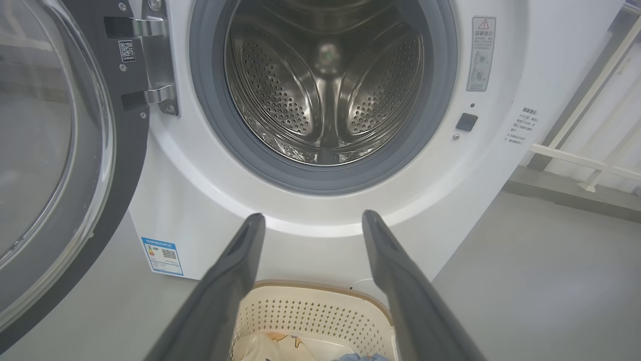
Which sits further from the lens, the point at 443,30 or the point at 523,149? Answer in JSON. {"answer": "point at 523,149"}
Need depth of the point at 166,258 from the camera. [inches] Answer in JSON. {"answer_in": 18.4}
Pick the farther one: the point at 534,134 or the point at 186,243. Answer in JSON. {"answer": "point at 186,243"}
